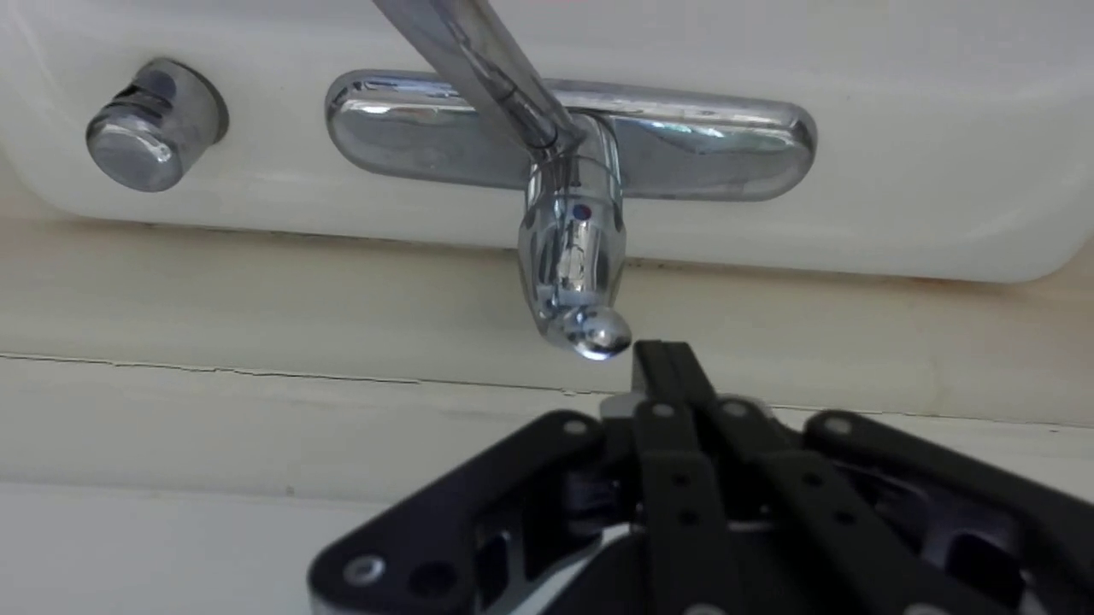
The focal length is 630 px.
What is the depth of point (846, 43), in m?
0.311
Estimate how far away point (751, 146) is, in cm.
33.6
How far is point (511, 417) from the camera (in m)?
0.358
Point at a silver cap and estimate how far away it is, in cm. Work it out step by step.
Position in the image: (155, 128)
Opposite edges: (108, 175), (205, 79)
Size in the image = sqrt((205 - 108)^2 + (175 - 79)^2) = 136 px
Real size ≈ 6.8 cm
Depth = focal length * real size / size in the image = 630 * 6.8 / 136 = 31.5 cm
